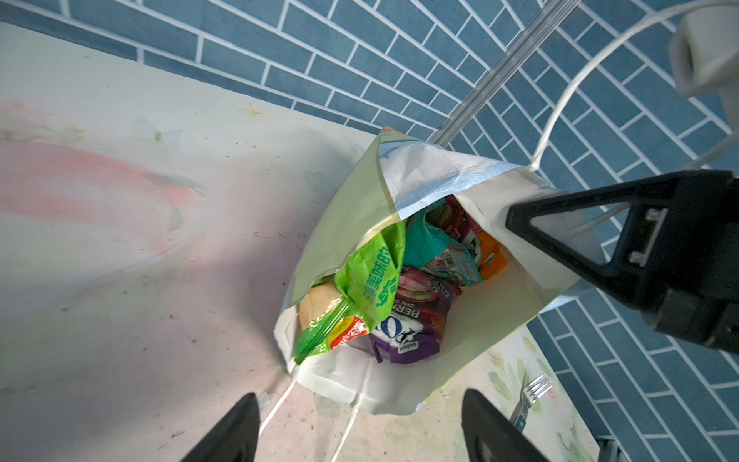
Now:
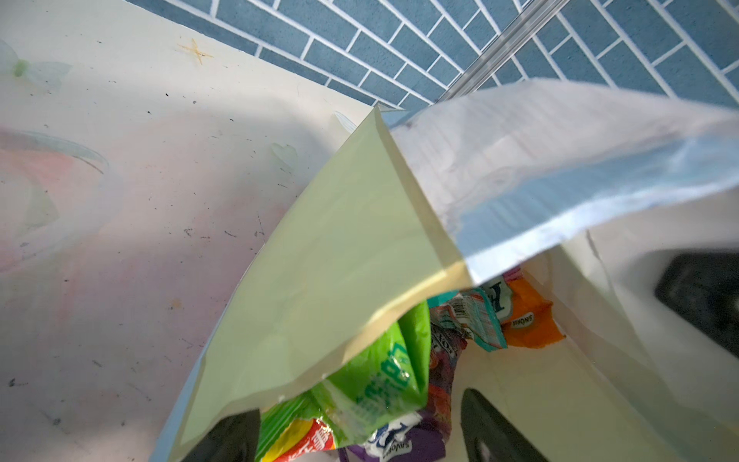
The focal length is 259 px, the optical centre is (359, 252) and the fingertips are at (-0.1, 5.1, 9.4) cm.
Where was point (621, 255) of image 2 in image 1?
[493, 212]
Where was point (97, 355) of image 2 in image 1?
[211, 306]
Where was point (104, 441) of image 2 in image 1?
[218, 356]
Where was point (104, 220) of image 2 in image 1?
[208, 225]
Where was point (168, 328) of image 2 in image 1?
[249, 294]
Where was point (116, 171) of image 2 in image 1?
[212, 195]
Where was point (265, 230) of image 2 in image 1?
[305, 232]
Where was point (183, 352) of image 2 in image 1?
[258, 309]
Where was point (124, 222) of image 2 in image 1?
[219, 227]
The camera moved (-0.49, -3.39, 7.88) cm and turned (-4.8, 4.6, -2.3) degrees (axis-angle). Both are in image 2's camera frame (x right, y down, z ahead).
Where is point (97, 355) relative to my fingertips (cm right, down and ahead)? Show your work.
Match in image 1: (211, 306)
Lens distortion: small
Corrected for the turn = (211, 306) rotated by (4.8, -4.6, 2.3) degrees = (183, 279)
Shift in x = 183 - 97 = 86 px
Pixels from centre = 183 - 359 = -176 px
Depth = (focal length · move right - pixels from centre · move ahead) / shift = (259 · (-0.49) - (-176) · 7.88) / 86 = (-126.91 - (-1386.88)) / 86 = 1259.97 / 86 = 14.7 cm
Right of the camera ≈ -15.0 cm
Down from the camera ≈ 5.4 cm
Offset = (right, down, depth) - fingertips = (-15.0, 5.4, 14.7) - (-0.1, 5.1, 9.4) = (-14.9, 0.3, 5.3) cm
Is that point where the fingertips would close? no
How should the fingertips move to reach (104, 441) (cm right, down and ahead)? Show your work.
Match in image 1: (218, 356)
Lens distortion: small
Corrected for the turn = (218, 356) rotated by (4.8, -4.6, 2.3) degrees = (191, 330)
Shift in y = 330 - 441 = -111 px
Pixels from centre = 330 - 252 = 78 px
Depth = (focal length · move down - pixels from centre · move ahead) / shift = (259 · (-3.39) - 78 · 7.88) / (-111) = (-878.01 - 614.64) / (-111) = -1492.65 / (-111) = 13.4 cm
Right of the camera ≈ -13.3 cm
Down from the camera ≈ 9.2 cm
Offset = (right, down, depth) - fingertips = (-13.3, 9.2, 13.4) - (-0.1, 5.1, 9.4) = (-13.2, 4.1, 4.0) cm
Is that point where the fingertips would close? no
